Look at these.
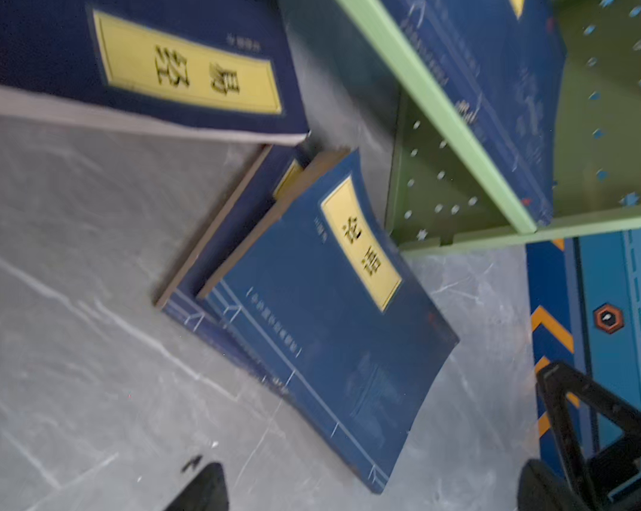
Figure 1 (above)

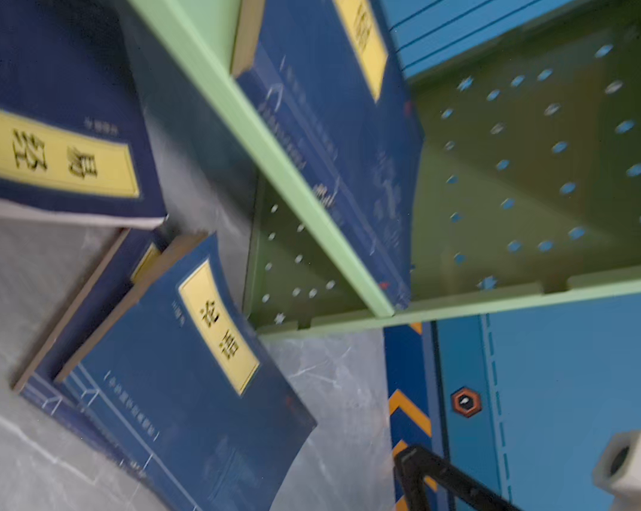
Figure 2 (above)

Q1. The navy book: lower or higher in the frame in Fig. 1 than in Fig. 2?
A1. higher

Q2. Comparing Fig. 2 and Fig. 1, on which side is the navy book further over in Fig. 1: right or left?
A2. right

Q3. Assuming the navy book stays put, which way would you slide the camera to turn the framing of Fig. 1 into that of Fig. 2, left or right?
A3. right

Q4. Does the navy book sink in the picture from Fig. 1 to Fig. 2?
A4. yes

